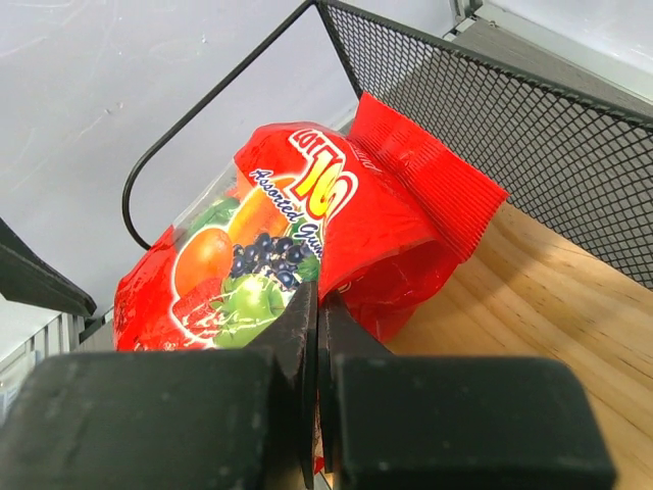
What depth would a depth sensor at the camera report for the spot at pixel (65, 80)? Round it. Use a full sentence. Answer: The spot at pixel (65, 80) is at a depth of 40 cm.
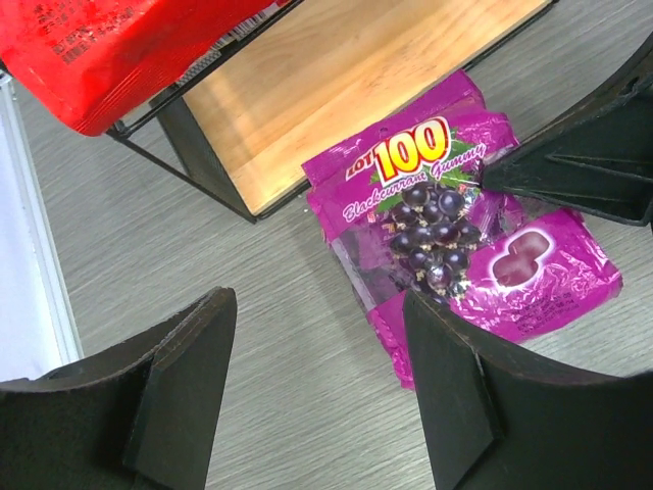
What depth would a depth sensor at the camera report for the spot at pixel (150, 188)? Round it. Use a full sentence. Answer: The spot at pixel (150, 188) is at a depth of 38 cm.
